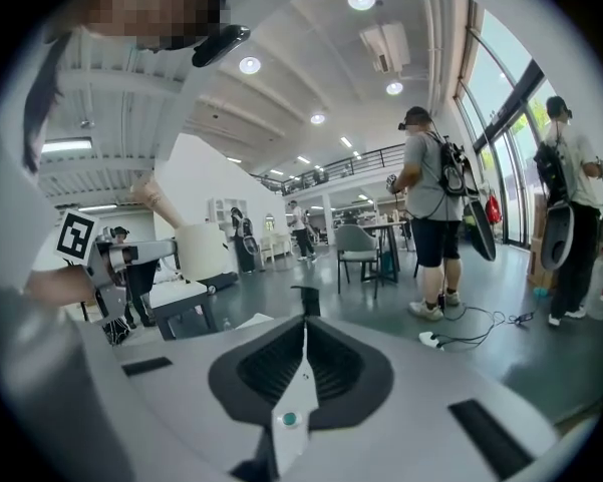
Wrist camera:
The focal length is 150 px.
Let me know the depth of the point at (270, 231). Around 490.7 cm.
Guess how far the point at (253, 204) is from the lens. Estimated at 445.9 cm.
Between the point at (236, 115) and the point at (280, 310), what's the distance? About 768.6 cm apart.
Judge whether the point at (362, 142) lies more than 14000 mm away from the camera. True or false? false
